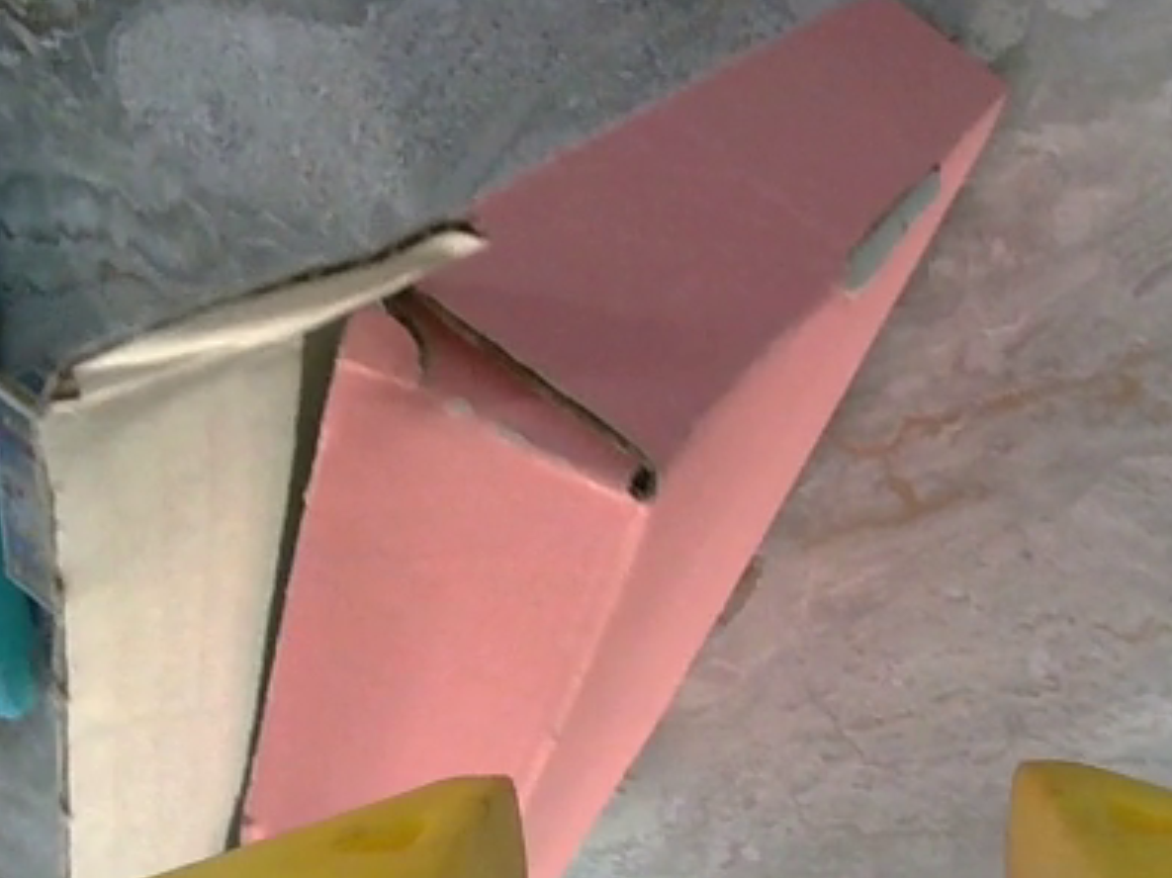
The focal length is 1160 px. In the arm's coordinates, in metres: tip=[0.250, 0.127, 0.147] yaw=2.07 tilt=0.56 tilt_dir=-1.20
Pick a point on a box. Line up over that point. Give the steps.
Box: pixel (663, 330)
Spot straight below the gripper: (1168, 347)
Gap right in the image ≈ -0.027 m
Gap up in the image ≈ 0.030 m
Image right, in the arm's axes = (cos(yaw), sin(yaw)) = (cos(2.07), sin(2.07)) = (-0.479, 0.878)
Image up, in the arm's axes = (-sin(yaw), cos(yaw)) = (-0.878, -0.479)
Move = gap right × image right + gap up × image up = -0.027 × (-0.479, 0.878) + 0.030 × (-0.878, -0.479) = (-0.013, -0.038) m
Goal = tip + move = (0.250, 0.127) + (-0.013, -0.038) = (0.237, 0.089) m
Distance to move = √((-0.013)² + (-0.038)²) = 0.040 m
Lined up before moving (within 0.02 m)? 0.040 ≥ 0.02, so no
